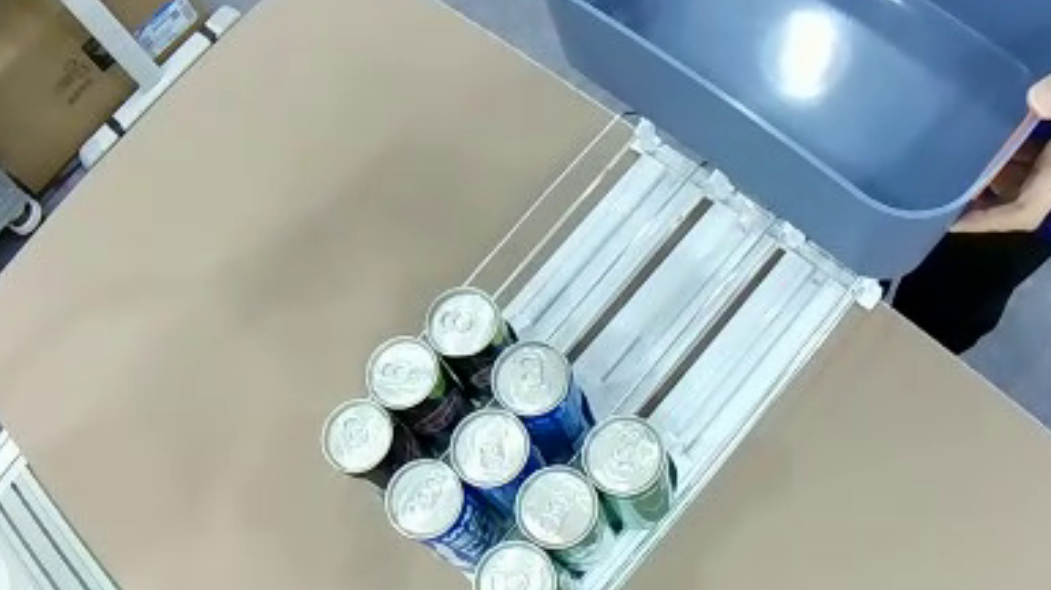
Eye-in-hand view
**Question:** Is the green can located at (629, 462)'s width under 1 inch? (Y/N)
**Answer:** N

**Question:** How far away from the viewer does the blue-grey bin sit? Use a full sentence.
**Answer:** The blue-grey bin appears at a camera distance of 22.0 inches.

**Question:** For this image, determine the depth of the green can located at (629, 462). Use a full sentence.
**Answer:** The distance between the lens and the green can located at (629, 462) is 23.8 inches.

